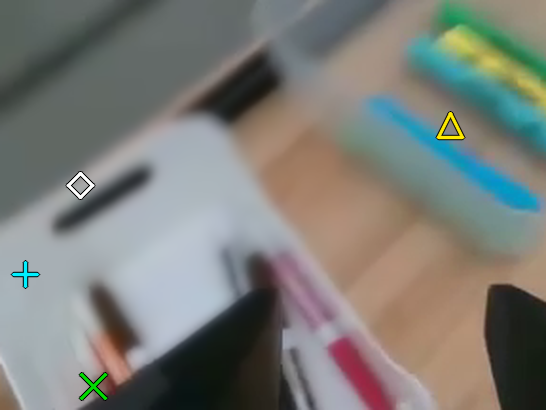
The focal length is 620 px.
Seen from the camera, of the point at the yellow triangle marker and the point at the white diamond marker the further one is the point at the yellow triangle marker.
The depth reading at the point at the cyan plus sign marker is 31.9 centimetres.
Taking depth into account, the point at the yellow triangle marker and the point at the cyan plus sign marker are 25.0 centimetres apart.
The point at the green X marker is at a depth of 32.4 centimetres.
